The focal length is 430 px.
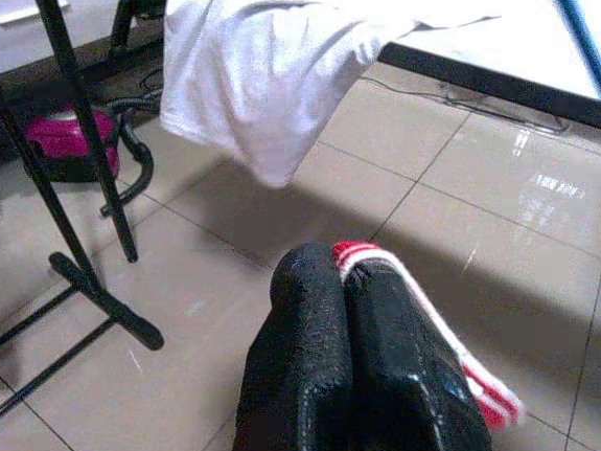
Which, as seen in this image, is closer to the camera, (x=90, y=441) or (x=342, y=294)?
(x=342, y=294)

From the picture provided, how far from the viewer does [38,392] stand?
749 mm

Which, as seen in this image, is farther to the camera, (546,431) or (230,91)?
(546,431)

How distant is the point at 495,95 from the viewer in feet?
0.94

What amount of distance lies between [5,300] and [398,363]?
1.03m

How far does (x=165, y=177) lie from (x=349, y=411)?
114.5 cm

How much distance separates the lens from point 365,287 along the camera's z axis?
0.07 m

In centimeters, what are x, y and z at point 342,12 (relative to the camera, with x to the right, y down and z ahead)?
(3.0, -15.5, 31.0)

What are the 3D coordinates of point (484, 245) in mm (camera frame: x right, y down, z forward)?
(455, 49, 1042)

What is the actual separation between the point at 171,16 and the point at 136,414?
0.66m

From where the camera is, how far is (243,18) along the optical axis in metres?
0.35

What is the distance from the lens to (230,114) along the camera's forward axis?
1.348ft

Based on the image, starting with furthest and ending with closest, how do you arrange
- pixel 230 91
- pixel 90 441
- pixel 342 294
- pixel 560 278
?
1. pixel 560 278
2. pixel 90 441
3. pixel 230 91
4. pixel 342 294

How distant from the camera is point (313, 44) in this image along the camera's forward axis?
0.33 meters

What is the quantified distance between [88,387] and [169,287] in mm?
242

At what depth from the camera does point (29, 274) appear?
0.91 metres

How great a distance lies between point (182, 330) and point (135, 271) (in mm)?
186

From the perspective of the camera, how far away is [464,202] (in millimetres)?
1141

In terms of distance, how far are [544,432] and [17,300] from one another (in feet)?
3.48

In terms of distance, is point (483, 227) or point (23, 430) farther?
point (483, 227)

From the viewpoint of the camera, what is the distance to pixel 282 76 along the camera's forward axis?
0.36m

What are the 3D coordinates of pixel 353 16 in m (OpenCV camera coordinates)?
(0.039, -0.152, 0.308)

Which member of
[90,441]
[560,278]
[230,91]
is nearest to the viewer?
[230,91]
